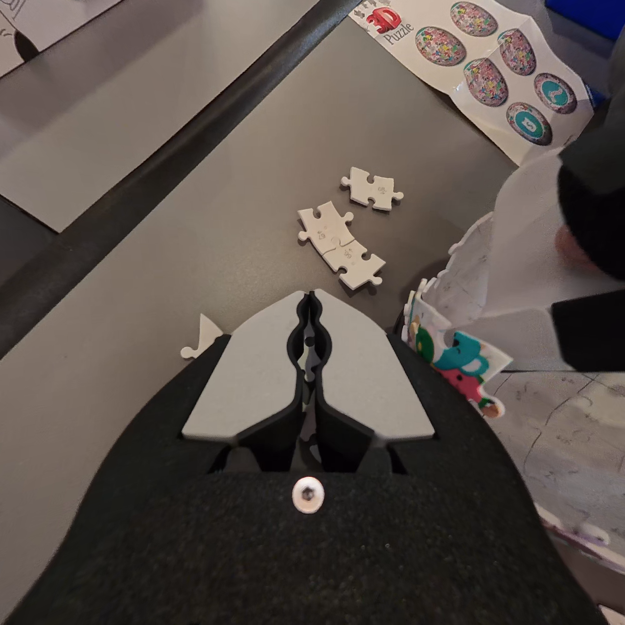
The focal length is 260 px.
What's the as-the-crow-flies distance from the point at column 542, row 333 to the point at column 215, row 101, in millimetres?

213

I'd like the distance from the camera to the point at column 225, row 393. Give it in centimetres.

7

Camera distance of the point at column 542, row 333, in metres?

0.06

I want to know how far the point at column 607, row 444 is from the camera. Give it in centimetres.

6

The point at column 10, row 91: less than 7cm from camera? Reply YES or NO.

NO.

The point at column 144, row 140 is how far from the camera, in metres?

0.15

